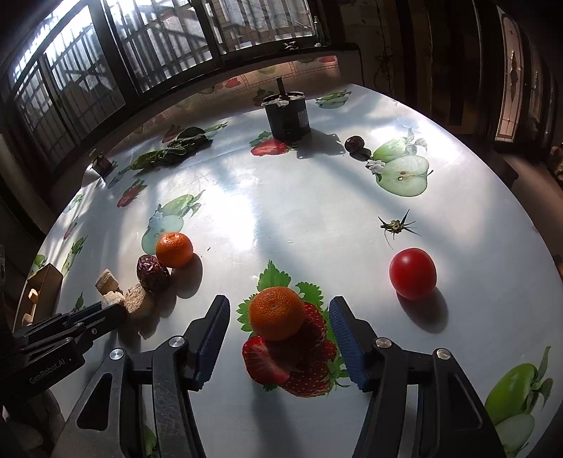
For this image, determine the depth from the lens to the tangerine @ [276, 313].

4 in

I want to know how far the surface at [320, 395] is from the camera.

4 in

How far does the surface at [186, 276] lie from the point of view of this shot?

7 in

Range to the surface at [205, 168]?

11 in

